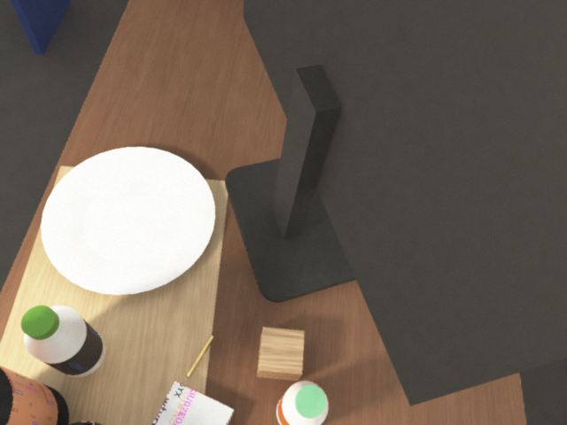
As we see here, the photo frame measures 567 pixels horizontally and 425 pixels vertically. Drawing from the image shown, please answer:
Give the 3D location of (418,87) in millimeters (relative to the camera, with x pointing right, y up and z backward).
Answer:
(88, 82, -297)

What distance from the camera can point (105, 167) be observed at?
26.22 inches

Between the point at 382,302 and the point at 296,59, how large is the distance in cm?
27.5

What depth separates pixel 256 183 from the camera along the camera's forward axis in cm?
68.4

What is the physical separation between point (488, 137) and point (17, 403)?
42.2 centimetres

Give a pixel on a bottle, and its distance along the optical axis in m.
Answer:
(302,405), 0.446 m

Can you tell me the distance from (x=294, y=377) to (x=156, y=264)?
23.3 cm

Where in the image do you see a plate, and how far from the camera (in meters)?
(128, 220), 0.639 meters

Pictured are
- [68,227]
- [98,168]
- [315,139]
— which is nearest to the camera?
[315,139]

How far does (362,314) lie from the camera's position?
0.614 metres

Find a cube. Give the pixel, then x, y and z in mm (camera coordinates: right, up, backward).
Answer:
[281, 353], at (-3, -165, -529)

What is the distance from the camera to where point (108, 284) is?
580 millimetres

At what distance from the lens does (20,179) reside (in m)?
1.689

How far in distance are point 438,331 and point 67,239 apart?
487 mm

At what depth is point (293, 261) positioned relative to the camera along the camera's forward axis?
629mm

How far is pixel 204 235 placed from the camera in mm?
626

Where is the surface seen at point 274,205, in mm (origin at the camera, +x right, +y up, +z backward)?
(-13, 10, -651)

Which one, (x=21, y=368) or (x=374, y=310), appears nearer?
(x=374, y=310)

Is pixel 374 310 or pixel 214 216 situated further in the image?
pixel 214 216

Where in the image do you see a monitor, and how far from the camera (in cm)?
(419, 177), 32.2 cm

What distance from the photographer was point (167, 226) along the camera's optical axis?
0.641 metres
